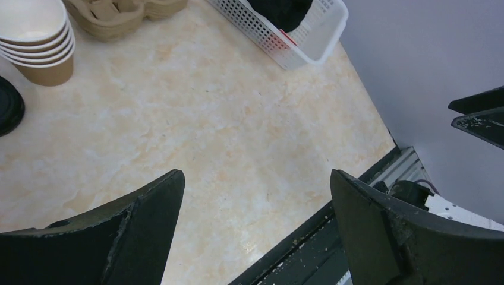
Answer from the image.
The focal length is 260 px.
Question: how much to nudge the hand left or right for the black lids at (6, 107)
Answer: left by 345 mm

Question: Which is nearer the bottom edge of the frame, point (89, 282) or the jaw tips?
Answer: point (89, 282)

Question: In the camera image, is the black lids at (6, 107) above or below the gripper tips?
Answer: above

